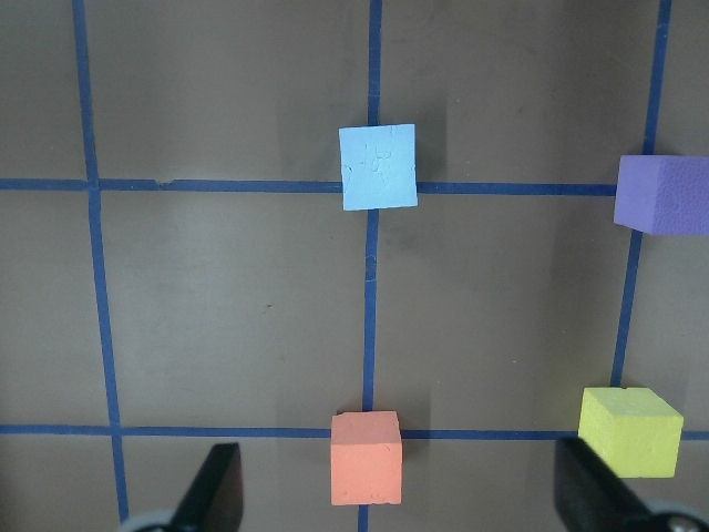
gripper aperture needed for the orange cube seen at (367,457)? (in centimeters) Around 6 cm across.
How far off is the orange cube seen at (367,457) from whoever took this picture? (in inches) Roughly 17 in.
